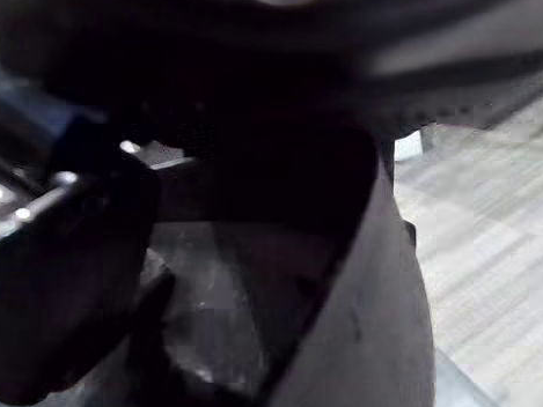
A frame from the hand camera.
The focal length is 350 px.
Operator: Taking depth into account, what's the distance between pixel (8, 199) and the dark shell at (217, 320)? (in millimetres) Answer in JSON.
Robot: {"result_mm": 66}
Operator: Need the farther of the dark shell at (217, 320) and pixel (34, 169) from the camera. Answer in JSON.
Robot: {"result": "dark shell at (217, 320)"}
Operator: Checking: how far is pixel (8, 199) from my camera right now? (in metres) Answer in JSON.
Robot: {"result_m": 0.054}
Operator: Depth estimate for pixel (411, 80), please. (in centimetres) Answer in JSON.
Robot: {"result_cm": 6.6}
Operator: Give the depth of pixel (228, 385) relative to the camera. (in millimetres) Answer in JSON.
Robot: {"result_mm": 103}
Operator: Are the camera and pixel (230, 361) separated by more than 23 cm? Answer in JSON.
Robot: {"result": false}
